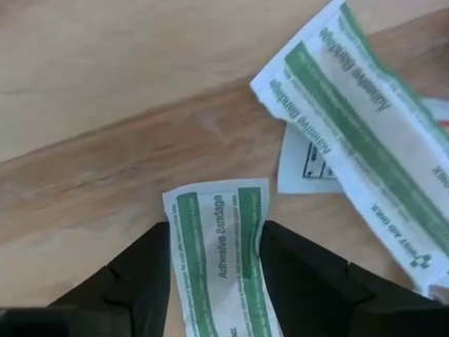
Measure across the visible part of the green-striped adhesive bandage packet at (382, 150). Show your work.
Actual span: about 2.9 cm
Edges: (341, 184), (429, 113)
Span in pixels = sqrt((429 - 341)^2 + (184 - 113)^2) = 113 px
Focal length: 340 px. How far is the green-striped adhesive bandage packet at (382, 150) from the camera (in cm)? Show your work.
Depth = focal length * actual span / span in pixels = 340 * 2.9 / 113 = 8.7 cm
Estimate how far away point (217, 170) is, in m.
0.094
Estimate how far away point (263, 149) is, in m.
0.091
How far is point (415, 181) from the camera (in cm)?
9.1
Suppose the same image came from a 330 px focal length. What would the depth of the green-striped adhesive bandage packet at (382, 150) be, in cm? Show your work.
Depth = focal length * actual span / span in pixels = 330 * 2.9 / 113 = 8.5 cm
